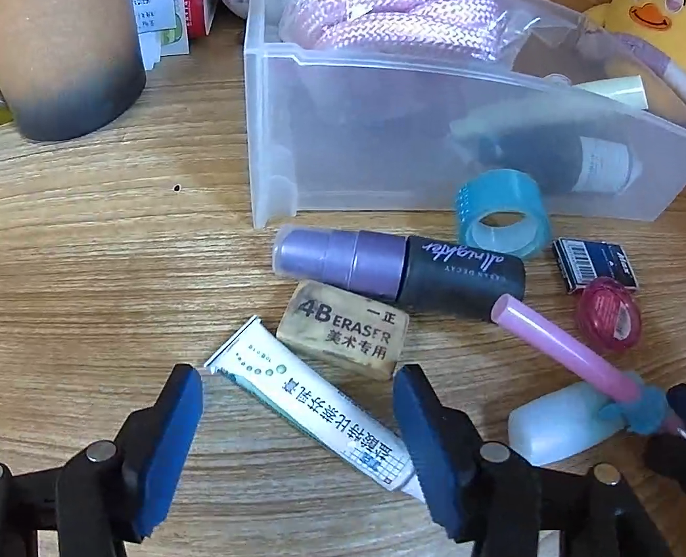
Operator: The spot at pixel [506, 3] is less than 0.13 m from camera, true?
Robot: no
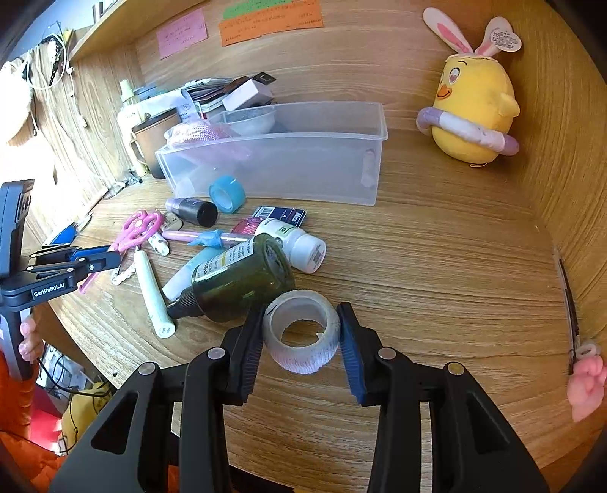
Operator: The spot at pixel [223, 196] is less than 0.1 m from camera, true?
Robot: no
